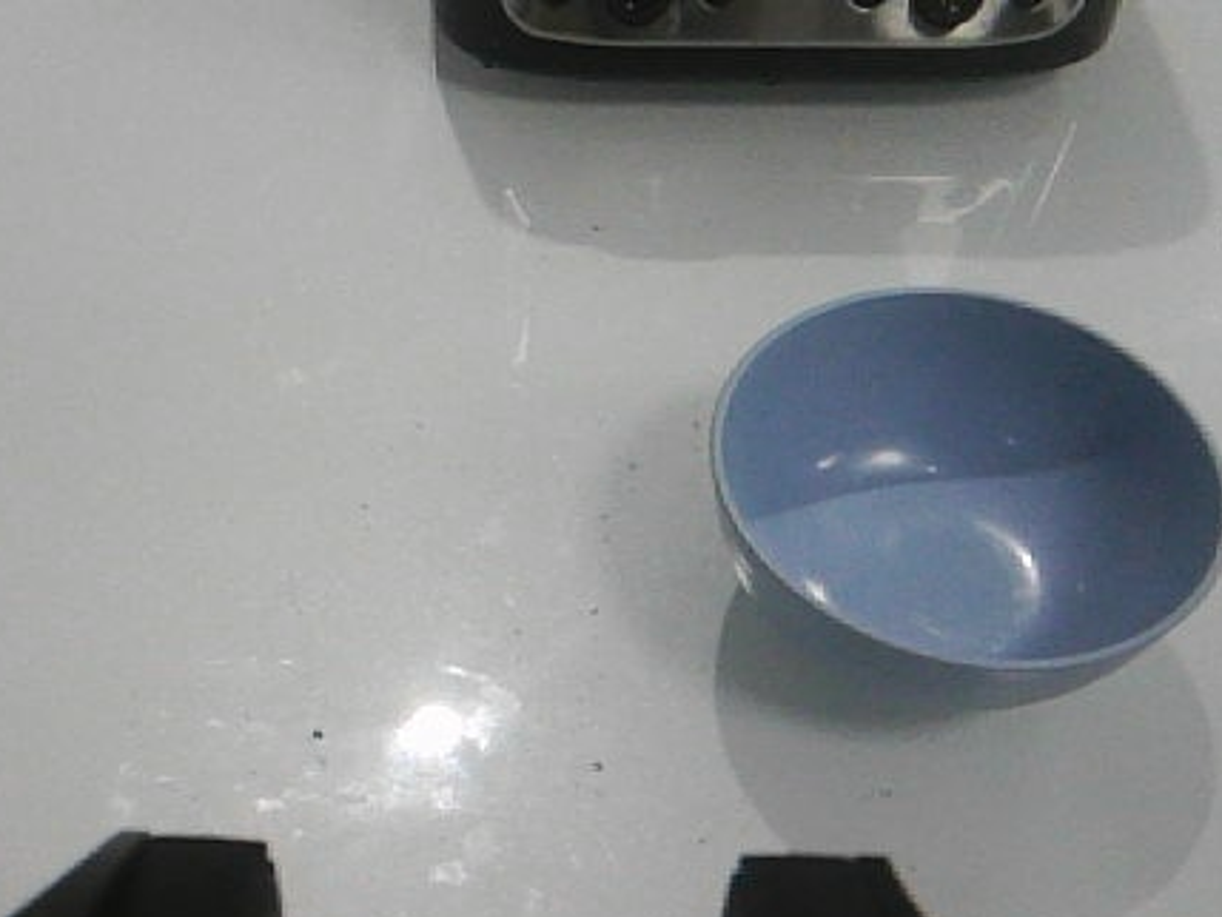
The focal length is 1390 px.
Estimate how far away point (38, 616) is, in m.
0.412
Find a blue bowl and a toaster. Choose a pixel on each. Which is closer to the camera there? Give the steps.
Blue bowl: at (978, 505), depth ≈ 43.2 cm
Toaster: at (935, 44), depth ≈ 53.0 cm
Comparison: 43.2 < 53.0
Closer: blue bowl
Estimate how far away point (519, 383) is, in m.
0.470
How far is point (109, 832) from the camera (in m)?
0.371
